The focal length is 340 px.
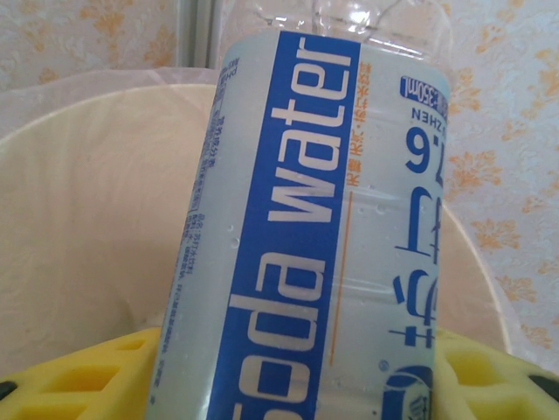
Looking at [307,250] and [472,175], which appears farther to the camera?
[472,175]

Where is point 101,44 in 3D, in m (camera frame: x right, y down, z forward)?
(-0.162, -0.155, 0.318)

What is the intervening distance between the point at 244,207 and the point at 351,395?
36 millimetres

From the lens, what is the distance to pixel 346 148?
65mm

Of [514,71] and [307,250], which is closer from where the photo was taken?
[307,250]

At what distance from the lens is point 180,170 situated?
0.273 m

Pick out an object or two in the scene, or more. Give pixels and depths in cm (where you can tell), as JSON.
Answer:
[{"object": "cream bin", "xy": [79, 219], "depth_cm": 23.0}, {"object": "clear soda-water bottle", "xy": [323, 219]}]

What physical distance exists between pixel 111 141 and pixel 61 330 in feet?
0.488

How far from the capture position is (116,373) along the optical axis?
6.7 cm

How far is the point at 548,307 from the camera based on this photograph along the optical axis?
1.451ft

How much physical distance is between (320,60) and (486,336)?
162mm

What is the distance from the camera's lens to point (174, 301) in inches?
2.50

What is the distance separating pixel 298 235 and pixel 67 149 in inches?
7.36

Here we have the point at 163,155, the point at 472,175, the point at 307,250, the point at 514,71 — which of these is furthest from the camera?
the point at 472,175

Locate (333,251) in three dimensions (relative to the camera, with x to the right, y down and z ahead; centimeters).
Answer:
(1.0, 0.7, 6.0)

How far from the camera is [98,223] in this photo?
0.820 feet

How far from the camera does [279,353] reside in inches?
2.21

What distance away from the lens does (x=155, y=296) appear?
377 mm
